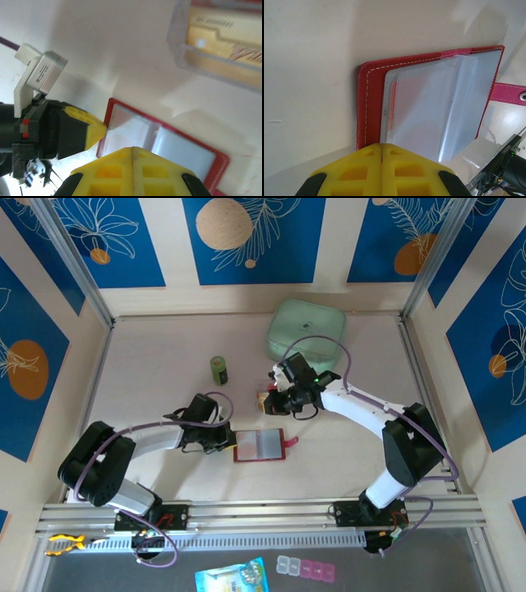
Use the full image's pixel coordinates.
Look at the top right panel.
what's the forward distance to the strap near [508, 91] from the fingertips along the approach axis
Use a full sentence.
The along-axis distance from the fingertips to the strap near [508, 91] works out to 0.104 m.

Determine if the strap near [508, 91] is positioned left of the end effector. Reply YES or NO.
NO

